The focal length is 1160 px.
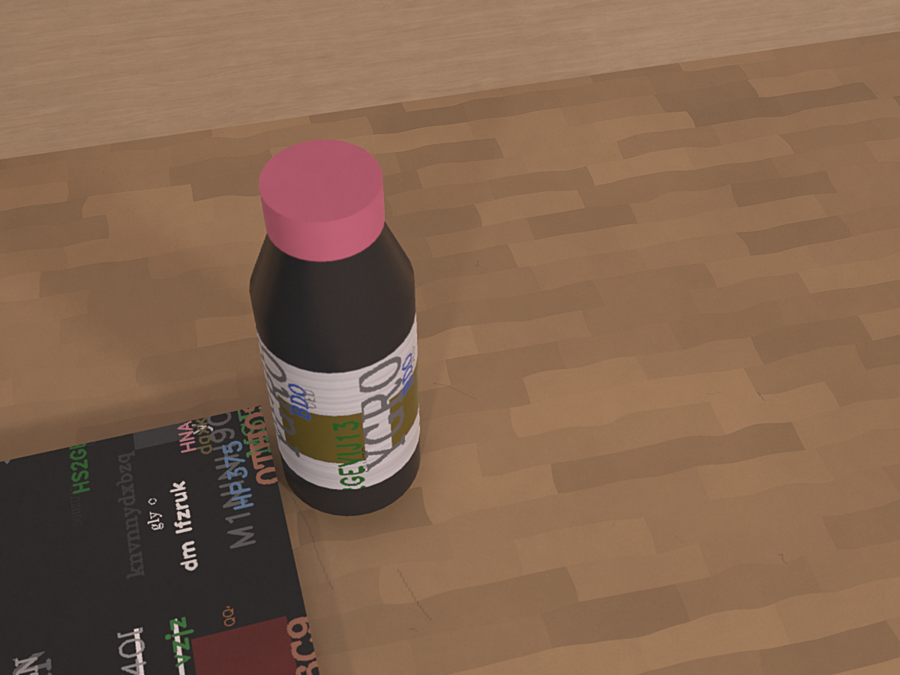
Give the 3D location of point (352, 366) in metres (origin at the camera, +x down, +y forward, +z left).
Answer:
(0.008, 0.302, 0.025)

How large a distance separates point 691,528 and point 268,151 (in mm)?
228

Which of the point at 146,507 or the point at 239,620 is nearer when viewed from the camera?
the point at 239,620

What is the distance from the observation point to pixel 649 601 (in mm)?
338

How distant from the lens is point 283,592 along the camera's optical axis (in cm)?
32.8

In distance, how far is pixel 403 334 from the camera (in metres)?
0.309

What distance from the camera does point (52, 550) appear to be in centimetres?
33.7

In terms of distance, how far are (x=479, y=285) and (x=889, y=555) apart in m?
0.164

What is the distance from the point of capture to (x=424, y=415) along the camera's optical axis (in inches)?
15.03

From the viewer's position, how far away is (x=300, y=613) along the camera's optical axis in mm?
324

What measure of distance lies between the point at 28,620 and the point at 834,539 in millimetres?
236

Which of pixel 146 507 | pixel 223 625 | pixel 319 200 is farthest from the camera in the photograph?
pixel 146 507

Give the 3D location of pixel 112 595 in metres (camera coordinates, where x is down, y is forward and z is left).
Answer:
(0.073, 0.328, 0.095)

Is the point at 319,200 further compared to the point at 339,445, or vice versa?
the point at 339,445

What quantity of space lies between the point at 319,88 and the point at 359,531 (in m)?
1.465

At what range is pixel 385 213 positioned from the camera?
444 mm

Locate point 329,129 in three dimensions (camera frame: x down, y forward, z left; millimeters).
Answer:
(-85, 476, 49)

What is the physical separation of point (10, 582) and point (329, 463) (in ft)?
0.316

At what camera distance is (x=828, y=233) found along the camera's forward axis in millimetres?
437

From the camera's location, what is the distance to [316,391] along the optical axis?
12.19 inches

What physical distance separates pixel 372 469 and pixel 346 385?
4.2 cm

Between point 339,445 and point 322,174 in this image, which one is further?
point 339,445

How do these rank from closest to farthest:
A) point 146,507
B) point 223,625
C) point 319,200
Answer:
1. point 319,200
2. point 223,625
3. point 146,507
